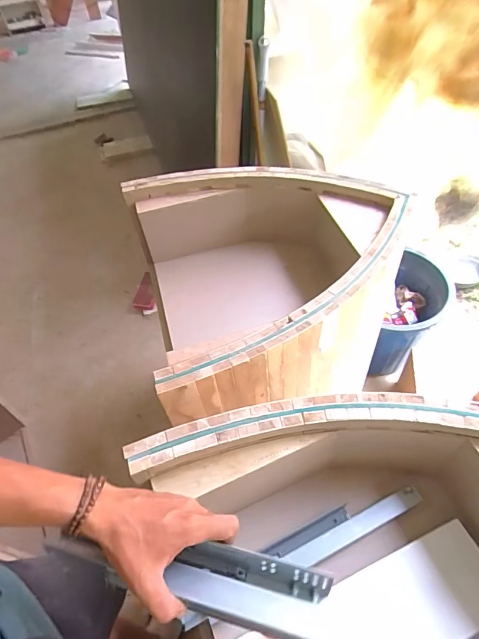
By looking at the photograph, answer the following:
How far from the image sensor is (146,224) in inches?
41.13

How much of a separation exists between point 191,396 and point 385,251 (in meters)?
0.44

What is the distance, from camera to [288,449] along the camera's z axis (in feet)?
1.86

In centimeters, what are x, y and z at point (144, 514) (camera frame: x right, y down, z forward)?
(-9.0, 18.5, 38.4)

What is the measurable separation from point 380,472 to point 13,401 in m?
1.82

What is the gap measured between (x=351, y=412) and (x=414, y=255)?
1.09 metres

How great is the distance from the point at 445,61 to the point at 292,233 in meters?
0.91

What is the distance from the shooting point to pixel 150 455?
543mm

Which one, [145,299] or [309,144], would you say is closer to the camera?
[145,299]

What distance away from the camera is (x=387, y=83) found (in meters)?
1.67

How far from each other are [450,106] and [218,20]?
2.804 feet

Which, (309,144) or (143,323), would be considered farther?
(309,144)

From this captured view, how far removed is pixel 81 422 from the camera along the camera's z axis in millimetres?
1775

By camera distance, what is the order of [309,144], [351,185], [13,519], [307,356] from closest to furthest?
[13,519] < [307,356] < [351,185] < [309,144]

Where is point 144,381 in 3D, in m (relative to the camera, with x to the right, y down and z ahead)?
(-0.428, 0.279, 1.818)

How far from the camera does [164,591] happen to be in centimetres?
36.3

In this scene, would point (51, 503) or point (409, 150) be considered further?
point (409, 150)

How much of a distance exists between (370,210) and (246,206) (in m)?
0.31

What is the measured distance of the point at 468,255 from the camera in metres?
2.27

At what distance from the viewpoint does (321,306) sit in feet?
2.27

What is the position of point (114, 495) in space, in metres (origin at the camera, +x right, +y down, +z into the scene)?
(-0.122, 0.170, 0.393)

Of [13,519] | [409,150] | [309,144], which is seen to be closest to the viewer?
[13,519]

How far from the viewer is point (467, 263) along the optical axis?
87.03 inches
